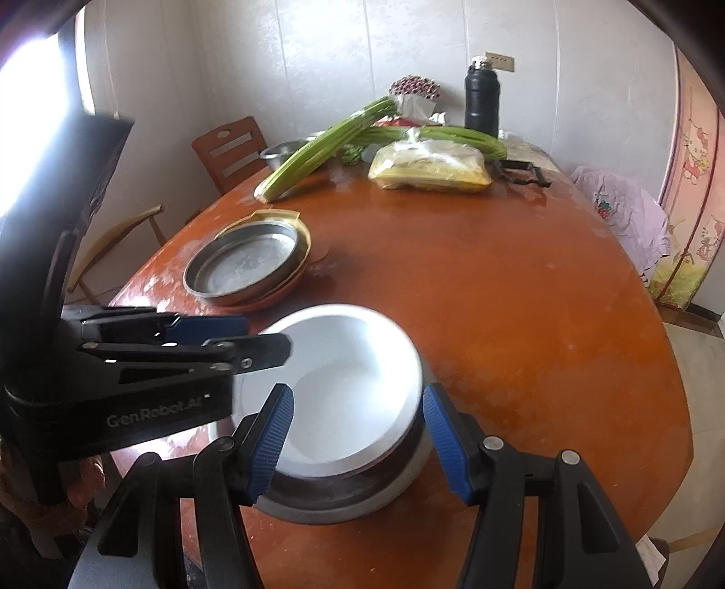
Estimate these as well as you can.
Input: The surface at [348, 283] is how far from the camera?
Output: The camera is separated from the surface at [348, 283] by 297 mm.
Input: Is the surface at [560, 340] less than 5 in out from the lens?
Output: No
